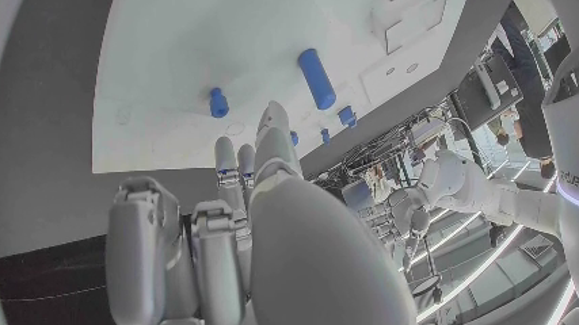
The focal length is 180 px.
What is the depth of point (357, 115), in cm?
34.8
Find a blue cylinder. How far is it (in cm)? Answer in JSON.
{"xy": [324, 96], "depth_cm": 12.6}
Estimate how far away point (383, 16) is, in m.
0.121
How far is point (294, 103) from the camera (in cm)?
21.5
